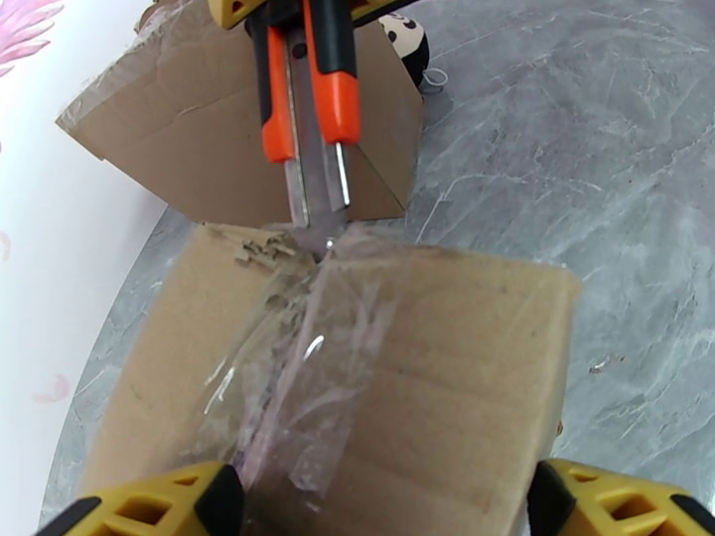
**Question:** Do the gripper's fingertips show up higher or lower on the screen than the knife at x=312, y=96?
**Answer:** In the picture, the gripper's fingertips appear lower than the knife at x=312, y=96.

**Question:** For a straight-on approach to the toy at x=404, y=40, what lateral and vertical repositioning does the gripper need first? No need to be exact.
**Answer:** In the wrist camera view, aligning the jaws with the toy at x=404, y=40 takes a move of 2 centimeters right and 12 centimeters up.

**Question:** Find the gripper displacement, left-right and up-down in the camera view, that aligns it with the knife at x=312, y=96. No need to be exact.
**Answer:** In the plane perpendicular to the gripper's axis, the tool must move to align with the knife at x=312, y=96 by 2 centimeters left and 8 centimeters up.

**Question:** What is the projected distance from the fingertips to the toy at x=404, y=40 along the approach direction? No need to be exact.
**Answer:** Ignoring sideways offset, the toy at x=404, y=40 is ahead of the fingertips along the gripper's pointing direction by 36 centimeters.

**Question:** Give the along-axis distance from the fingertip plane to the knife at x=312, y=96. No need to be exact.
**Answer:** Counting only the direction the gripper points, the knife at x=312, y=96 is ahead of the jaw tips by 7 centimeters.

